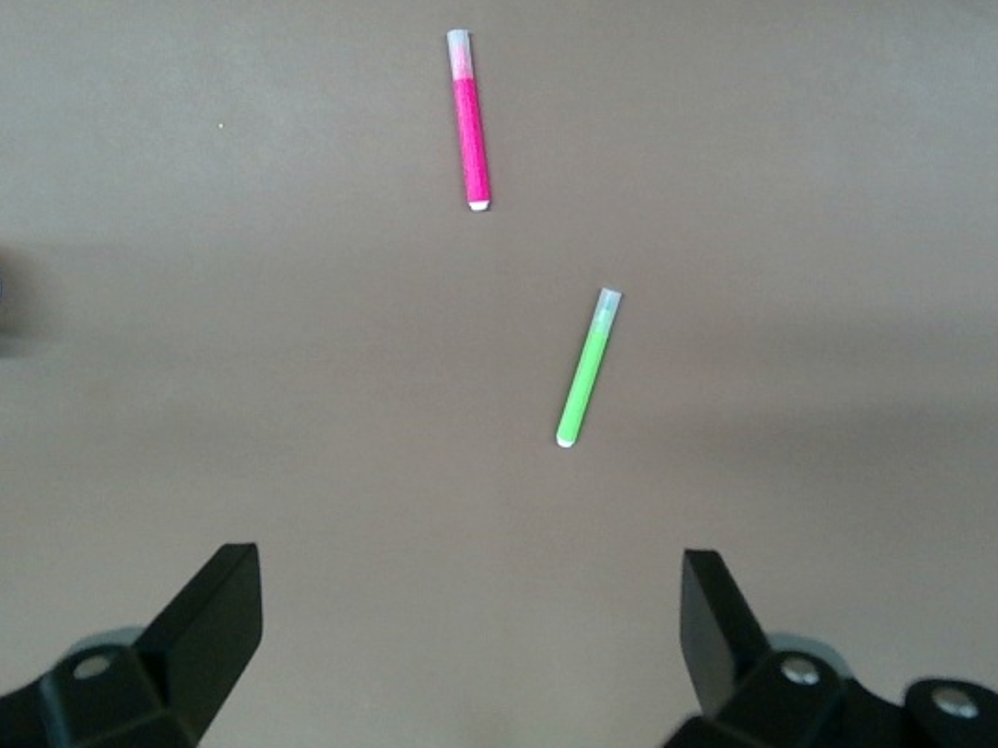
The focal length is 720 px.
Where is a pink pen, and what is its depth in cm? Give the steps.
Pixel: (457, 38)
Opposite edges: (456, 29), (480, 210)
Span in the image = √((480 - 456)² + (210 - 29)²) = 183 px
True span ≈ 13.3 cm
Distance = focal length · true span / span in the image = 720 · 13.3 / 183 = 52.3 cm
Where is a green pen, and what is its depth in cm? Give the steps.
Pixel: (609, 297)
Opposite edges: (563, 446), (613, 289)
Span in the image = √((613 - 563)² + (446 - 289)²) = 165 px
True span ≈ 13.3 cm
Distance = focal length · true span / span in the image = 720 · 13.3 / 165 = 58.0 cm
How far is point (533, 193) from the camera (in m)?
0.554
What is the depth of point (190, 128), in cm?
55.7
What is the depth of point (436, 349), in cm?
57.8
